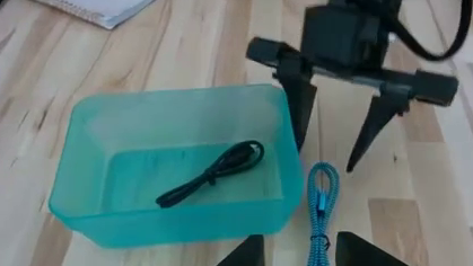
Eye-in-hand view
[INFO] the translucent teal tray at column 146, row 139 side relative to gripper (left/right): left
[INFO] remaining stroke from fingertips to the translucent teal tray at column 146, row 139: 26.4 cm
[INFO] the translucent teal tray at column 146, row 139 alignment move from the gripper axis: 13.2 cm to the left; 2.5 cm down
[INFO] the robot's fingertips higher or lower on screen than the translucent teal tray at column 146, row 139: lower
